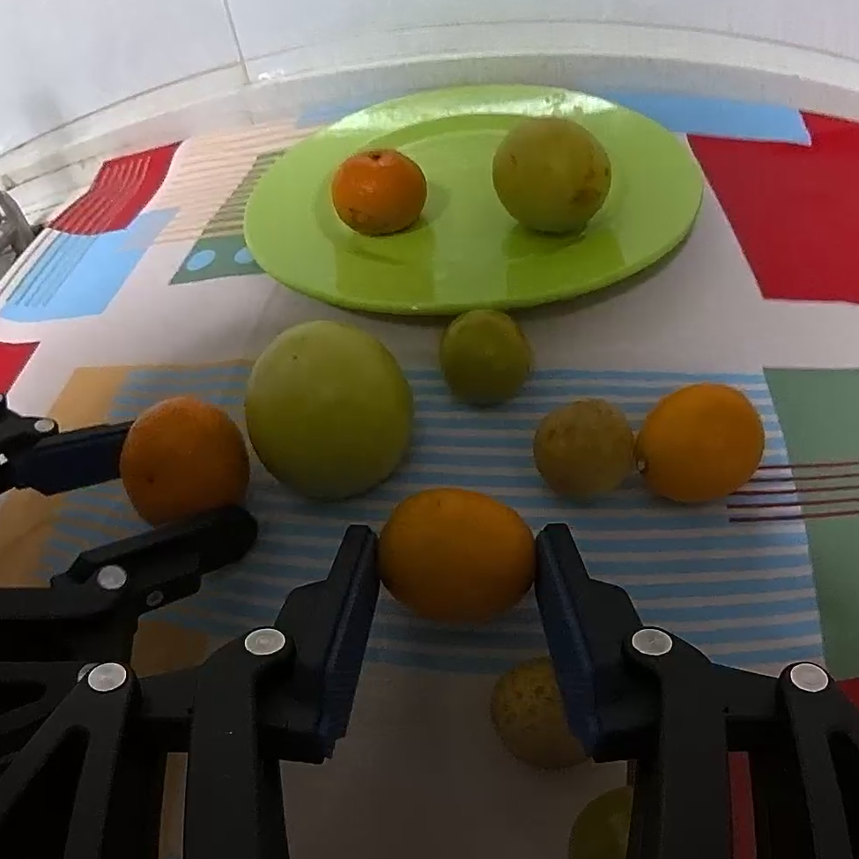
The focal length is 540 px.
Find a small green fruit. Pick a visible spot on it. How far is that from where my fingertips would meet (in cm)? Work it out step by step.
Where the fingertips would meet: pixel (460, 542), depth ≈ 12.9 cm
Small green fruit: pixel (484, 355), depth ≈ 16.1 cm
Forward = object depth - fingertip depth = 16.1 - 12.9 = 3.2 cm
Right of the fingertips ≈ 0.7 cm
Down from the fingertips ≈ -4.8 cm
Distance = √(forward² + right² + down²) = √(3.2² + 0.7² + (-4.8)²) = 5.8 cm
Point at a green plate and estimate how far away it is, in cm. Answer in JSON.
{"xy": [660, 210], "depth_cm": 20.8}
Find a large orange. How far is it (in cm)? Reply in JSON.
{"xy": [183, 461], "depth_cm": 13.1}
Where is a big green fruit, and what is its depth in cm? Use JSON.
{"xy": [329, 408], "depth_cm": 13.4}
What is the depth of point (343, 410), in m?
0.135
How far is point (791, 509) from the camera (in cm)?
13.6
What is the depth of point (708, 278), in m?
0.203
